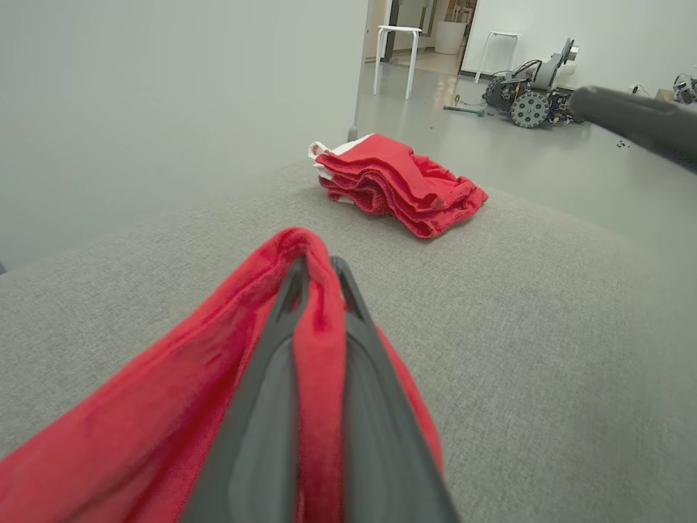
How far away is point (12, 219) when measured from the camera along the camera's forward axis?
1.450 feet

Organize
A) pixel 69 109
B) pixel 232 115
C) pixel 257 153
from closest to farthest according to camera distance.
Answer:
1. pixel 69 109
2. pixel 232 115
3. pixel 257 153

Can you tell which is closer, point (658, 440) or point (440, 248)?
point (658, 440)

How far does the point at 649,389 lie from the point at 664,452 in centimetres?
4.8

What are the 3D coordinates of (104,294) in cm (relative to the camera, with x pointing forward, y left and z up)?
(24.4, 18.0, -2.5)

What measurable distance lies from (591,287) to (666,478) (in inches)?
6.58

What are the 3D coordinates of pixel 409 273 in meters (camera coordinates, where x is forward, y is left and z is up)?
(0.311, -0.052, -0.009)

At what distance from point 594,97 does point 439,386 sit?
0.165 metres

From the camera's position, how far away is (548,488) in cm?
18.9

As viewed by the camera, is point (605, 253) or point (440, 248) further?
point (605, 253)

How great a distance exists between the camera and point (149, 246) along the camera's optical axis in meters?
0.304

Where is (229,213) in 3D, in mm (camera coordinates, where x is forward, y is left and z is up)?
(370, 128, 53)

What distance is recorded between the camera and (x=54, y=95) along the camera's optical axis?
422mm

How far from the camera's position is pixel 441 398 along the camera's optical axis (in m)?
0.216

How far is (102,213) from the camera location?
1.789ft

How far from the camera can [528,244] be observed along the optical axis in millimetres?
386

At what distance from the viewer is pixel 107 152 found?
50.8cm

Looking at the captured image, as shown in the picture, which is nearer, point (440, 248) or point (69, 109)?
point (440, 248)

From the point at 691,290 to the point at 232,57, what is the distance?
73.0 cm

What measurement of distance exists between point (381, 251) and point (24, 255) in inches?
21.07

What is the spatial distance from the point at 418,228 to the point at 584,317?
0.495 ft

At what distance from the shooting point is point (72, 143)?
1.521 feet

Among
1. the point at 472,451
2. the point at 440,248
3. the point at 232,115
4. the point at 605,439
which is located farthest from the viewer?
the point at 232,115
